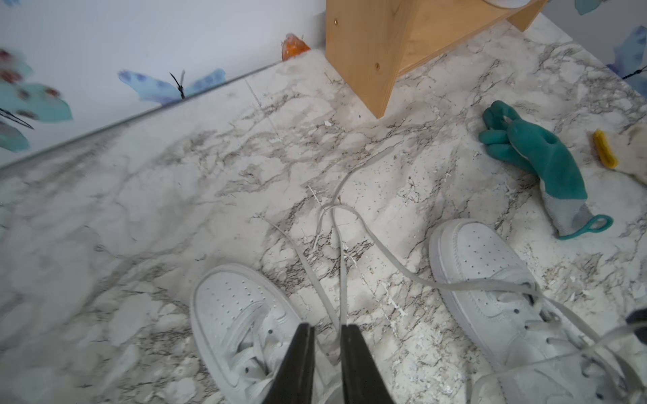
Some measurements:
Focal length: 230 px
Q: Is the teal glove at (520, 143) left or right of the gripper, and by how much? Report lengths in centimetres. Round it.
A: Right by 27 centimetres.
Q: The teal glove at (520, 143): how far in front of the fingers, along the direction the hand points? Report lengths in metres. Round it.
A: 0.25 metres.
